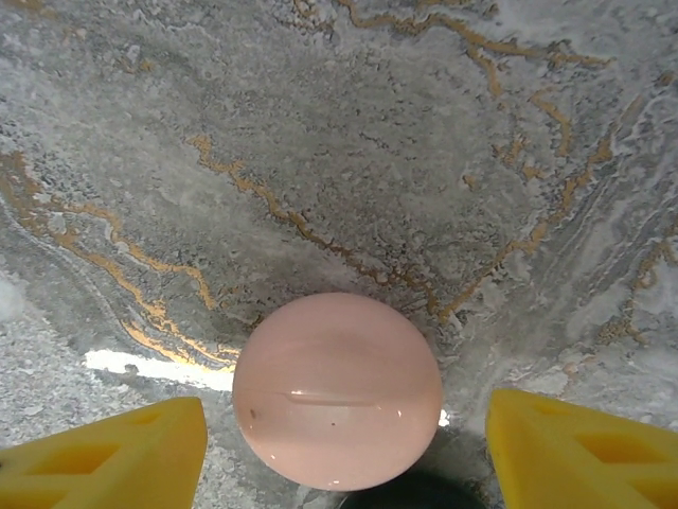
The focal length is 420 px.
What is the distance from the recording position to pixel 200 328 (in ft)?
0.359

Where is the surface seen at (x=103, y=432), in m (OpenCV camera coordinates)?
(-0.043, 0.032, 0.073)

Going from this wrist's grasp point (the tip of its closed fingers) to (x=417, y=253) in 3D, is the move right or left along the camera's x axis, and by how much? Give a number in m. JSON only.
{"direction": "right", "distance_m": 0.018}

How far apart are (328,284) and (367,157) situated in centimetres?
3.2

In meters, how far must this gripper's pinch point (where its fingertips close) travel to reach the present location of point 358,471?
0.015

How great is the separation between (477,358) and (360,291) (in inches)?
1.41

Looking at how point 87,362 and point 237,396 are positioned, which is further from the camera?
point 87,362

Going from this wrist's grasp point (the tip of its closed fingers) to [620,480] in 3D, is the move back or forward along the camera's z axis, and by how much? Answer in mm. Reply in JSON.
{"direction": "back", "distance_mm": 38}

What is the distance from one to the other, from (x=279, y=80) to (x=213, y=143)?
0.021m

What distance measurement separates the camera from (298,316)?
93 mm

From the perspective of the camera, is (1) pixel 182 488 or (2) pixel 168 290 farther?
(2) pixel 168 290

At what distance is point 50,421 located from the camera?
4.75 inches

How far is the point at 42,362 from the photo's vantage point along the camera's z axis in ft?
0.377

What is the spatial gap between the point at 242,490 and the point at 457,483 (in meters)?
0.064

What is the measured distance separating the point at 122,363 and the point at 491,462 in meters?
0.107

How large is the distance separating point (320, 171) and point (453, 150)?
31mm

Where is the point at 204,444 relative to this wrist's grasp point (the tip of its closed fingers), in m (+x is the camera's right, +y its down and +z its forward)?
(-0.032, 0.008, 0.001)

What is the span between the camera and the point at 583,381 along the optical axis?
10.8 centimetres

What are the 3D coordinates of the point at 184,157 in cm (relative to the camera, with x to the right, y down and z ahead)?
(-3.7, -2.3, 9.7)

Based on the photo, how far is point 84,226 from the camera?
0.339ft

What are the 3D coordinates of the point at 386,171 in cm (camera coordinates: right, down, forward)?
(1.1, -1.9, 9.6)

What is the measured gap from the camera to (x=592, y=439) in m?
0.070

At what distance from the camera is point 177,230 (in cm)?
10.2

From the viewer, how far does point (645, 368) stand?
106 mm
